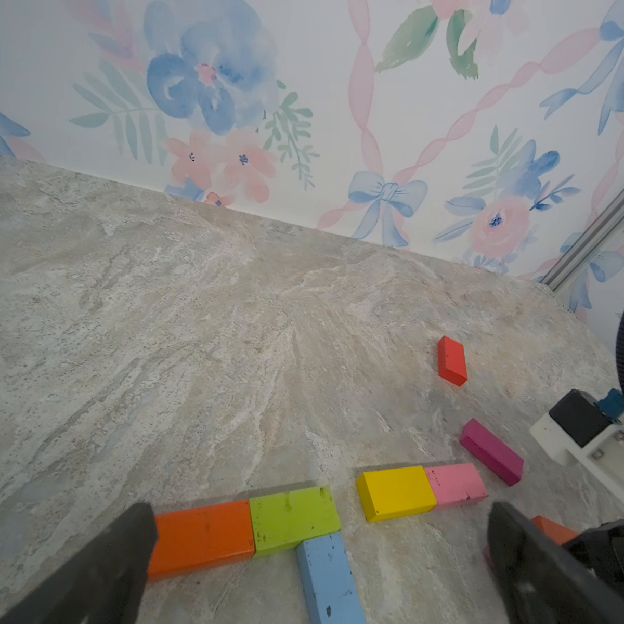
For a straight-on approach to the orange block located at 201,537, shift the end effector 6.9 cm to the left and 10.6 cm down.
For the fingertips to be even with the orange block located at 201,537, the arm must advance 6.2 cm.
